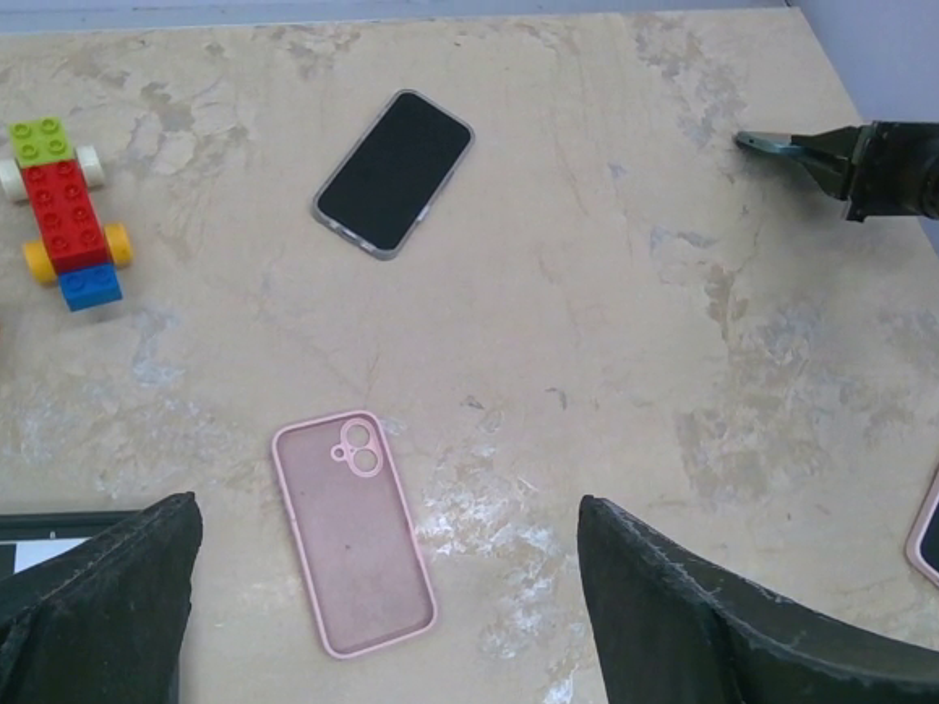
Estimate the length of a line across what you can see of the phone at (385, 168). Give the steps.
True size: about 7.2 cm
Edges: (354, 147), (431, 198)
Size in the image = sqrt((431 - 354)^2 + (198 - 147)^2) = 92 px
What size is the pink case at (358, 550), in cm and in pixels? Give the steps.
True size: about 15.1 cm
Edges: (324, 419), (384, 645)
Size in the image = sqrt((384 - 324)^2 + (645 - 419)^2) = 234 px
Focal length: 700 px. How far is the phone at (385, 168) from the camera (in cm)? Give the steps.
Depth = focal length * true size / size in the image = 700 * 7.2 / 92 = 54.8 cm
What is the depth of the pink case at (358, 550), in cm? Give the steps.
Depth = focal length * true size / size in the image = 700 * 15.1 / 234 = 45.2 cm
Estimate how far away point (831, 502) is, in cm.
56.9
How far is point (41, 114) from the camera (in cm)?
49.4
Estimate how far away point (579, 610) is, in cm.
48.1
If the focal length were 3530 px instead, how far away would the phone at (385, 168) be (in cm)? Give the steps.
Depth = focal length * true size / size in the image = 3530 * 7.2 / 92 = 276.3 cm
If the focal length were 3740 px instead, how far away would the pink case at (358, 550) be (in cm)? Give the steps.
Depth = focal length * true size / size in the image = 3740 * 15.1 / 234 = 241.3 cm
